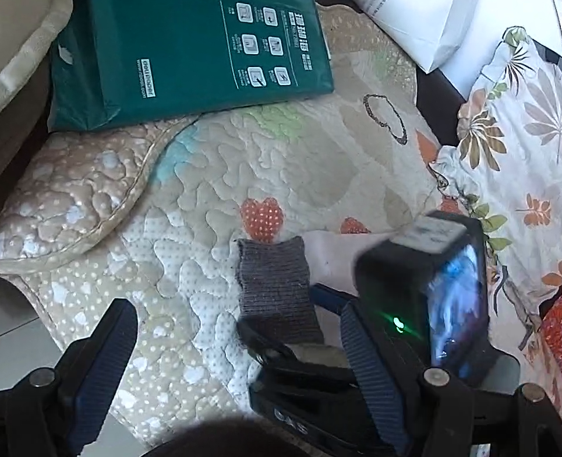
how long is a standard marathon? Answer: A standard marathon is 42.195 km, about 26.2 miles.
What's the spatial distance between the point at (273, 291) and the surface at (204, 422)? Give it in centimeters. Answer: roughly 10.8 cm
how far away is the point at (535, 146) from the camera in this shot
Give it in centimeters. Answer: roughly 55.0 cm
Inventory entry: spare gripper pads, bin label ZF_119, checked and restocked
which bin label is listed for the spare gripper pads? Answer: The bin label is ZF_119.
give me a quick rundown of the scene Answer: A black robotic gripper is over a quilted, patterned cover, with a piece of dark grey knit fabric by its jaws. There's a packet with printed icons, a dark beaded loop and some leaf-and-flower print fabric around it.
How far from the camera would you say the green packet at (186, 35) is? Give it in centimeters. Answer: roughly 25.1 cm
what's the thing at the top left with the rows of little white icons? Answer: It's a dark green plastic package with white printing on it.
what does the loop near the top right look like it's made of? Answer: It looks like small dark beads strung together.
